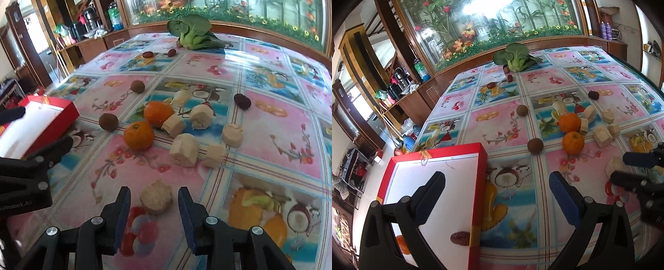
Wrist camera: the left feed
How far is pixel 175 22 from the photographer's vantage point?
351 millimetres

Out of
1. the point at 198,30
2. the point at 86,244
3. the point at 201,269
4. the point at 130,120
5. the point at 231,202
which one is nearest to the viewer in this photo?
the point at 86,244

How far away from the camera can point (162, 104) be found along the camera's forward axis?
0.175 metres

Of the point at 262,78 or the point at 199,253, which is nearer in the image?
the point at 199,253

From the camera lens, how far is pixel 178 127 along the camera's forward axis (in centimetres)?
16.8

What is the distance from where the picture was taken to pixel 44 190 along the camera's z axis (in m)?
0.074

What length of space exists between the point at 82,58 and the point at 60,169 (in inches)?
85.72

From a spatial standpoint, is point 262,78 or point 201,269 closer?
point 201,269

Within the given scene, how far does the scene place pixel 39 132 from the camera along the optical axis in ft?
0.696

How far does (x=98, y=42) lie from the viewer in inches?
47.82

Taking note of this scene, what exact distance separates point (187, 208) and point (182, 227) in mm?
42

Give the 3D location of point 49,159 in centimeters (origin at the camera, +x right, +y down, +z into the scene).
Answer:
(-9.6, 1.9, 10.3)

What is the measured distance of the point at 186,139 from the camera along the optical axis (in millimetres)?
141

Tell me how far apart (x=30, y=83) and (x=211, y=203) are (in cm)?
421.8

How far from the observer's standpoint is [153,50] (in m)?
0.418

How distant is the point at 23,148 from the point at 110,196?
8.30 inches

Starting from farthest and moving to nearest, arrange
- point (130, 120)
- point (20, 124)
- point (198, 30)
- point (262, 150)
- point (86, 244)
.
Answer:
point (198, 30) > point (20, 124) > point (130, 120) > point (262, 150) > point (86, 244)

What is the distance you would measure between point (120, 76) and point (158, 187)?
27.6 cm

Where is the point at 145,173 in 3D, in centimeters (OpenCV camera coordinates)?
(-2.0, 3.8, 14.9)

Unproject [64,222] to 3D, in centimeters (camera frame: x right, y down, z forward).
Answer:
(-10.2, 8.6, 11.5)

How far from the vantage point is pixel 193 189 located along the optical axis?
13.2 cm

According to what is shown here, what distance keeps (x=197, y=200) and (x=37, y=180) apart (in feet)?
0.418

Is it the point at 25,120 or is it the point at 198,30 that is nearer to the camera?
the point at 25,120
